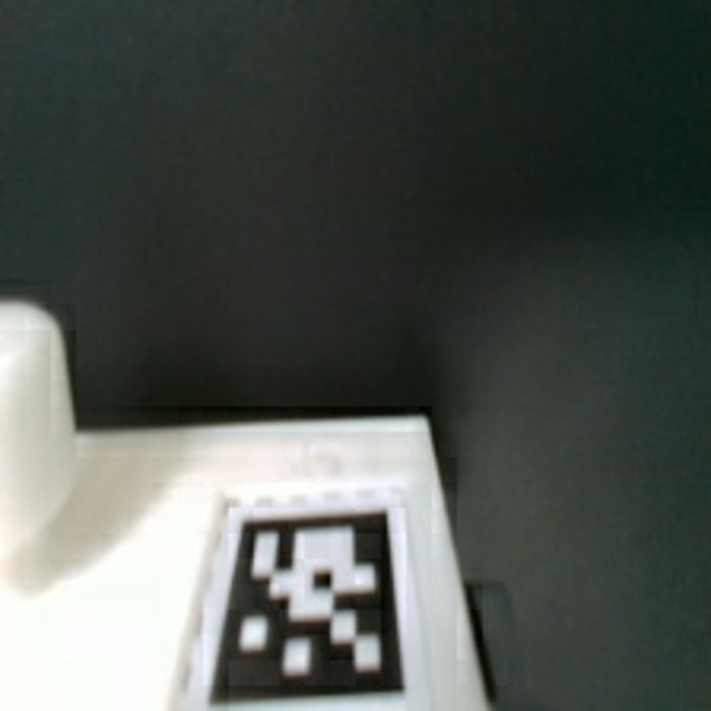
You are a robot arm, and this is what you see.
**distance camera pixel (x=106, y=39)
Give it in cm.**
7.7 cm

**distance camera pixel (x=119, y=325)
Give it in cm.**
8.7 cm

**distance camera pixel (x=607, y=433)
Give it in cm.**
9.5 cm

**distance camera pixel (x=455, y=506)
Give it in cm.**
9.7 cm

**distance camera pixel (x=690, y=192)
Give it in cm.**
8.6 cm

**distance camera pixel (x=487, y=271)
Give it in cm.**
8.7 cm

